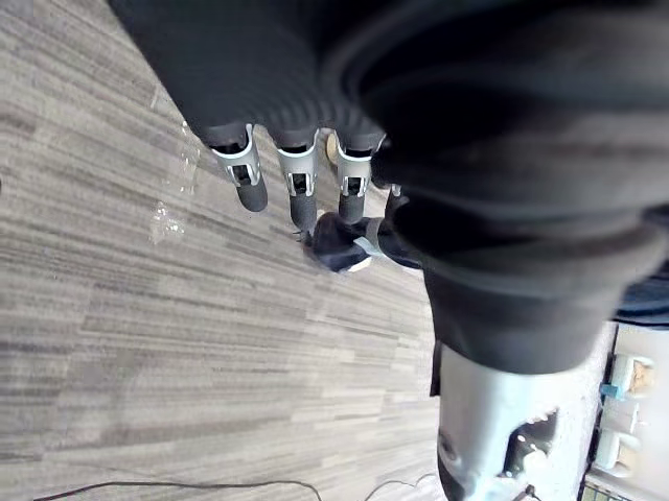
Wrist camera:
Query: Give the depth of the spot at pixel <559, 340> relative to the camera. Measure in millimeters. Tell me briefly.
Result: Roughly 70 millimeters from the viewpoint.
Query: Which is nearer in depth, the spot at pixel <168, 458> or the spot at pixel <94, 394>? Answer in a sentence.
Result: The spot at pixel <94, 394> is nearer.
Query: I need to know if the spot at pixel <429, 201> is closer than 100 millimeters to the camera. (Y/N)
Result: Y
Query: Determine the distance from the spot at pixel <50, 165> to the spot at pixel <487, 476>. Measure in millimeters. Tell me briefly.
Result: About 605 millimeters, straight-line.
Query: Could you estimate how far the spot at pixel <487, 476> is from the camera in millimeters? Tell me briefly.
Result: Looks like 143 millimeters.
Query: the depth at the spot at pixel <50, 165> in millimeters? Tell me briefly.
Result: Close to 438 millimeters.
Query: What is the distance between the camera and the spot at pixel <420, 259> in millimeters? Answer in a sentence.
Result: I'd estimate 73 millimeters.
